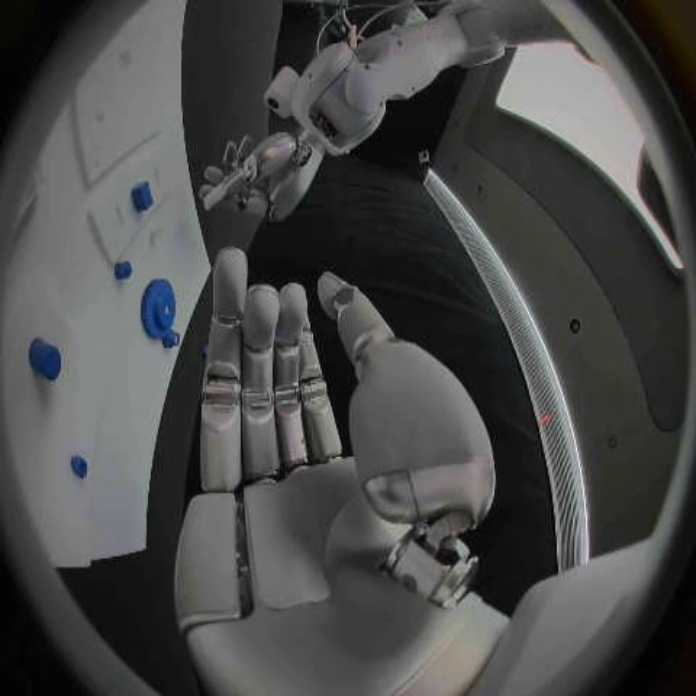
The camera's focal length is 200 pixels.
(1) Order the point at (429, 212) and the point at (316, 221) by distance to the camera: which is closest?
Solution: The point at (316, 221), I think.
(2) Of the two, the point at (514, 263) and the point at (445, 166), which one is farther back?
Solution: The point at (445, 166).
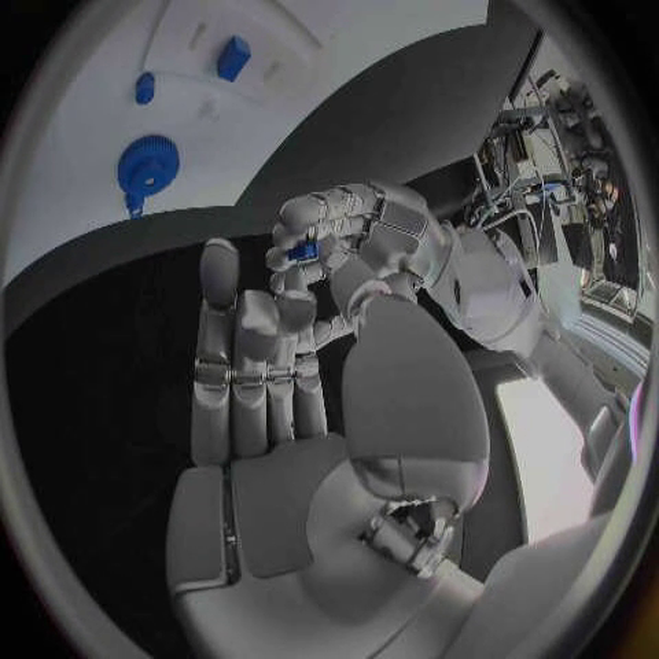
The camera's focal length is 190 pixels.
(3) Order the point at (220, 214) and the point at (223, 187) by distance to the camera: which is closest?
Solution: The point at (223, 187), I think.
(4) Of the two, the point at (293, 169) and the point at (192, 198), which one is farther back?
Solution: The point at (293, 169).
